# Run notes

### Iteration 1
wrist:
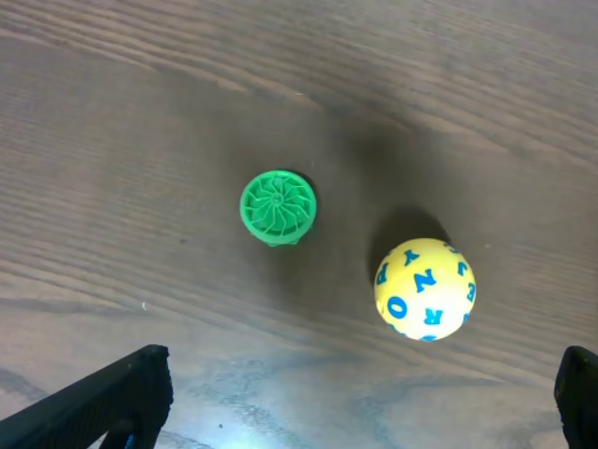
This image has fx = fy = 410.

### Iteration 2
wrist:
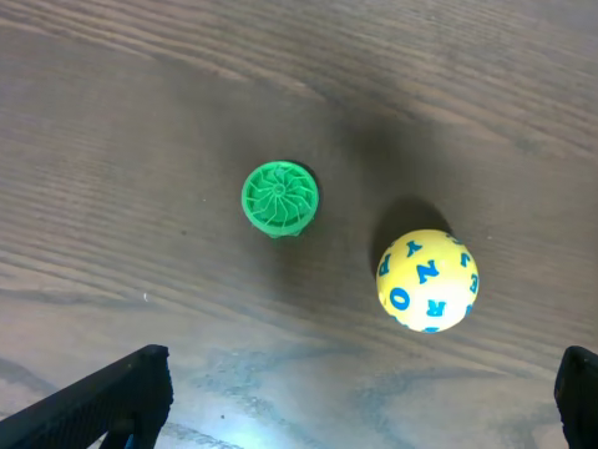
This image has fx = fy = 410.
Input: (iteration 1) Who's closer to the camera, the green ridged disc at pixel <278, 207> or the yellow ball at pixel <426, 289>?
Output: the yellow ball
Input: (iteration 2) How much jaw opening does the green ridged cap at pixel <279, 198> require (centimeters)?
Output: approximately 5.2 cm
